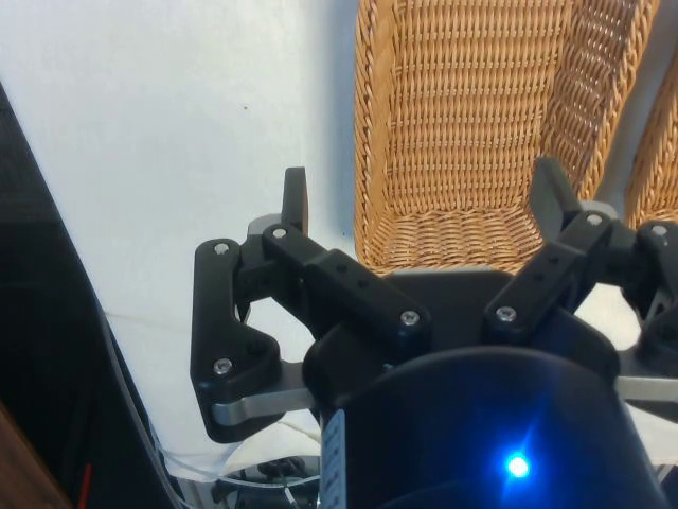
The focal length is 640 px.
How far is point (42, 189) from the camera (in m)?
1.508
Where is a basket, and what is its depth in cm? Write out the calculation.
Position in the image: (474, 87)
Opposite edges: (355, 136), (611, 136)
Size in pixels = 611 - 355 = 256 px
True size: about 19.6 cm
Depth = focal length * true size / size in pixels = 640 * 19.6 / 256 = 49.0 cm
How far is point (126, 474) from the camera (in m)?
1.155
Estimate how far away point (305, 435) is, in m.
0.890
